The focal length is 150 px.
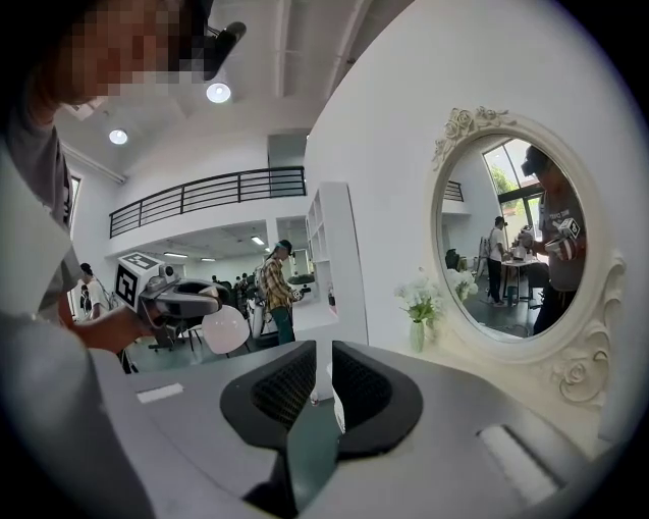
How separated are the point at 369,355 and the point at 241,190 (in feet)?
11.439

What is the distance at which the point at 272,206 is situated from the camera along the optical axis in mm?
2801

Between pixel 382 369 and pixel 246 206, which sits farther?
pixel 246 206

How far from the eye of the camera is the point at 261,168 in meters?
2.788

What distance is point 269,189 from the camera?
9.299 ft

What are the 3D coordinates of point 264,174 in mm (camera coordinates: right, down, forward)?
(-1219, -1721, 2804)

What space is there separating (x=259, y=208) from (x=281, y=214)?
1.524 feet

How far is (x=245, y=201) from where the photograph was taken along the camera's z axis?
2.738 meters

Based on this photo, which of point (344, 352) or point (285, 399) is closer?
point (285, 399)

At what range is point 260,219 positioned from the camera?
2.774m

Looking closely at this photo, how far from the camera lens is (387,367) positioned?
6.4cm

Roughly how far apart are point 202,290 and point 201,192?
3700 millimetres

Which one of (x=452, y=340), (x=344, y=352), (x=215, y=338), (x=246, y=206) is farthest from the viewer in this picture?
(x=246, y=206)

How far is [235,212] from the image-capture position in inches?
107.19

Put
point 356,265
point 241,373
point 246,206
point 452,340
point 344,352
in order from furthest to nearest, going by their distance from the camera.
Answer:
1. point 246,206
2. point 356,265
3. point 452,340
4. point 344,352
5. point 241,373

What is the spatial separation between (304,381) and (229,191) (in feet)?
11.714

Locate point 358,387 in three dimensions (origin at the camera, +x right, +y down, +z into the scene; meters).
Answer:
(0.019, 0.074, 0.072)

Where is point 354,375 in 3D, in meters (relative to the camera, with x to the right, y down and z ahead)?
(0.017, 0.068, 0.076)

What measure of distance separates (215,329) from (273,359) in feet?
0.680

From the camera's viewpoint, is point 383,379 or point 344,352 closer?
point 383,379

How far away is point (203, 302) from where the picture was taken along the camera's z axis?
18.7cm

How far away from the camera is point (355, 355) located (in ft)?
0.261

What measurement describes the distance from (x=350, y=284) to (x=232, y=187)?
3.090 m
